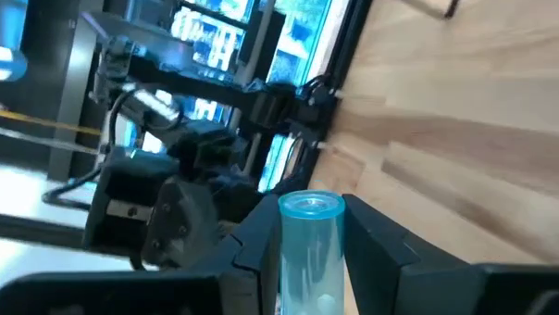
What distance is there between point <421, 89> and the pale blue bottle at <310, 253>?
13.5 inches
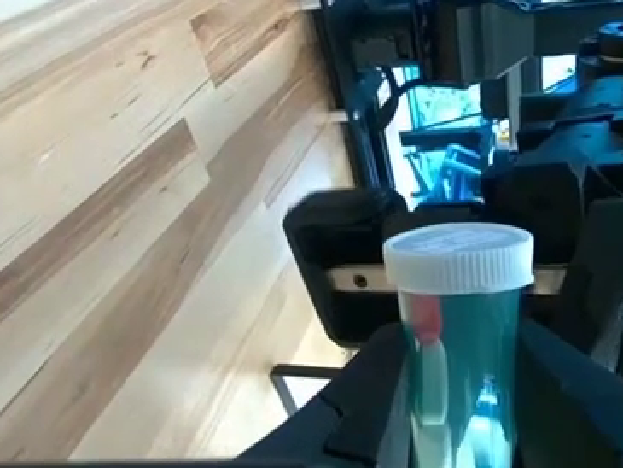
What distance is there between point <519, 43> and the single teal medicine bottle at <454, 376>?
17.3 inches
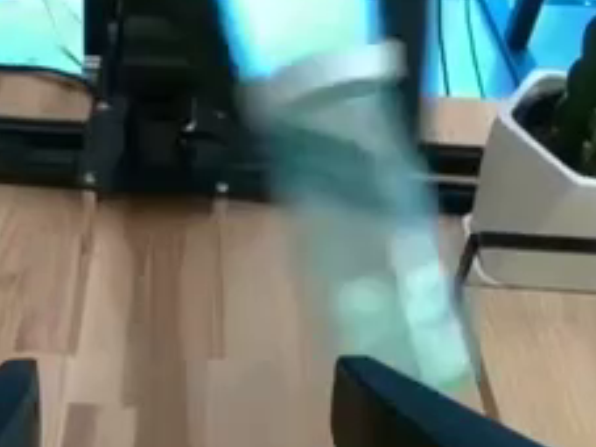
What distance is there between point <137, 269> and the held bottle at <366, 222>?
19.1 inches
